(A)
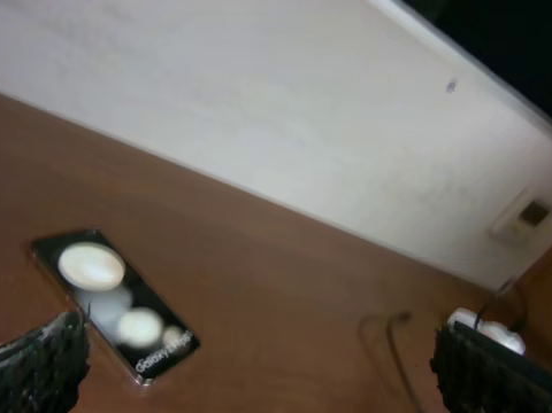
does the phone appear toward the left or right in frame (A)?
Left

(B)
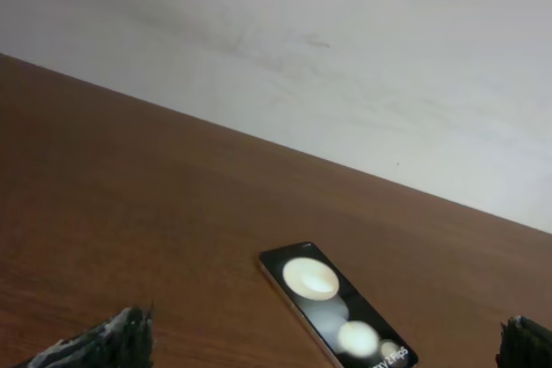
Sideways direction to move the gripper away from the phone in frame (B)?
Left

